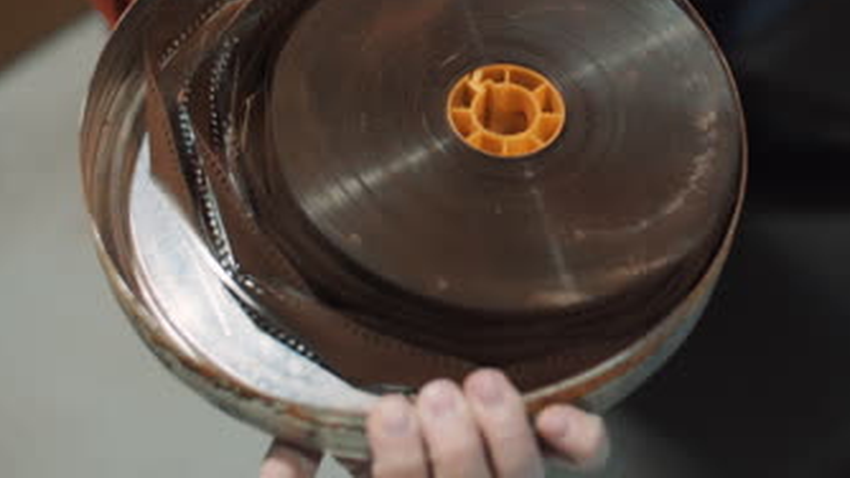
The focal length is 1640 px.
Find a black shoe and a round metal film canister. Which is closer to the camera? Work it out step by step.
Black shoe: at (810, 151), depth ≈ 112.5 cm
Round metal film canister: at (454, 102), depth ≈ 70.8 cm
Depths: 70.8 < 112.5
Closer to the camera: round metal film canister
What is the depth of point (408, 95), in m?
0.701
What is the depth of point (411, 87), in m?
0.703
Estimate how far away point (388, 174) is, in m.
0.677
